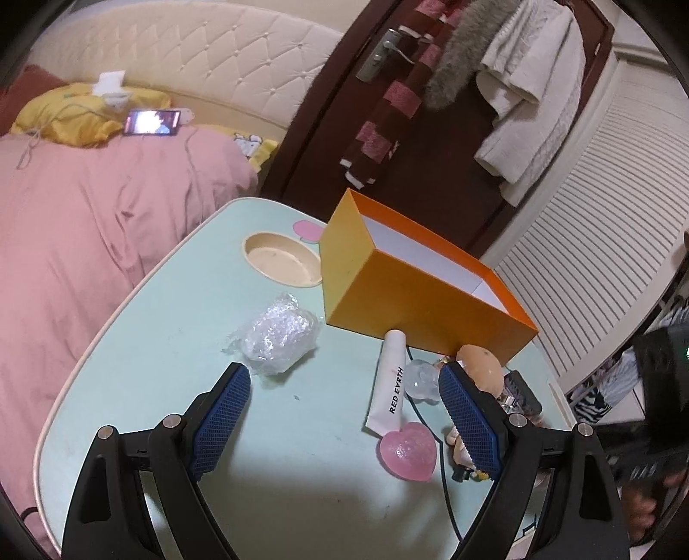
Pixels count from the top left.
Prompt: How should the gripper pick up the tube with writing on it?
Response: Grip it gently across its narrow width so that it doesn't get squeezed too hard.

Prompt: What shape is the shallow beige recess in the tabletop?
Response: Oval

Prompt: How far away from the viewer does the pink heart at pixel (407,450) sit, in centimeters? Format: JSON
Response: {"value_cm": 12.1}

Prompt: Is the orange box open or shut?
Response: Open

